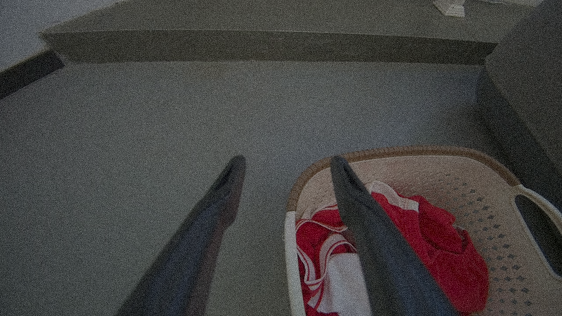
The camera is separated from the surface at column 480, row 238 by twenty-six centimetres.
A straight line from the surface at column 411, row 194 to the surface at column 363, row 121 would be sixteen centimetres long.
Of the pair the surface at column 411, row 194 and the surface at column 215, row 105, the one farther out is the surface at column 215, row 105.
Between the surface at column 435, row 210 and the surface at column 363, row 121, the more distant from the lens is the surface at column 363, row 121.
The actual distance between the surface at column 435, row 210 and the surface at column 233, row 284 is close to twenty-eight centimetres.
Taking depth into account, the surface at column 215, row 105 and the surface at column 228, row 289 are thirty centimetres apart.
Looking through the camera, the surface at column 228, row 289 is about twenty-six centimetres away.
